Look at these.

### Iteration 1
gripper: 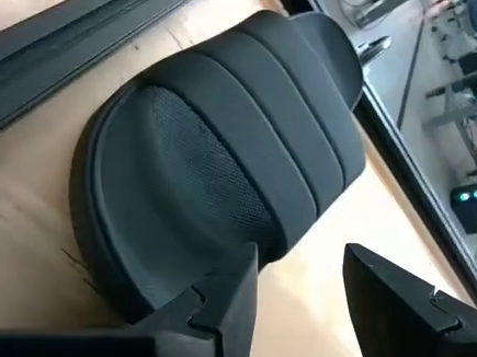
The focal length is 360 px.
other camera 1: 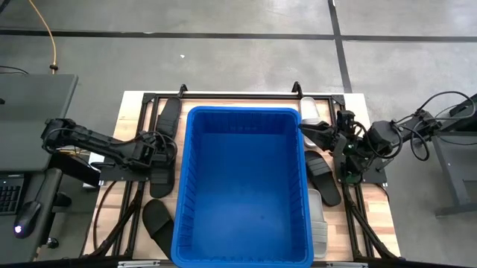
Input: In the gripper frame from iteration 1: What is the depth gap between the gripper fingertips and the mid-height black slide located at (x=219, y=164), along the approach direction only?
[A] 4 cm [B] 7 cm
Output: A
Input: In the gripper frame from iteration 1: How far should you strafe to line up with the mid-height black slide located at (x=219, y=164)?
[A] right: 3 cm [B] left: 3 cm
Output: B

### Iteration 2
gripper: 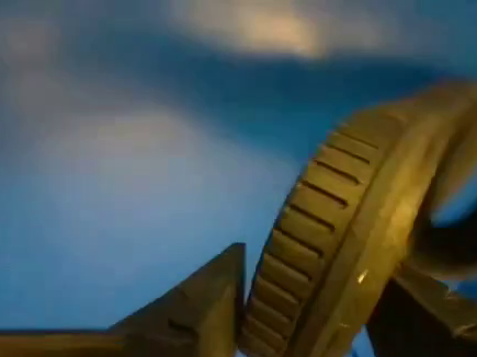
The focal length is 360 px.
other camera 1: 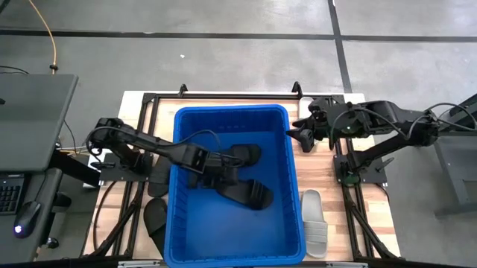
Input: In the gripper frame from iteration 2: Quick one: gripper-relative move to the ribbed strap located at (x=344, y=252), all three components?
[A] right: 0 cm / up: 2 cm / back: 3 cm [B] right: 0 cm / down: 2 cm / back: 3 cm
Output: A
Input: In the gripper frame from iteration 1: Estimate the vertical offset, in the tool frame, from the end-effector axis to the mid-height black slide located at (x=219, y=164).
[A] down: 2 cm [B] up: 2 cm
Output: B
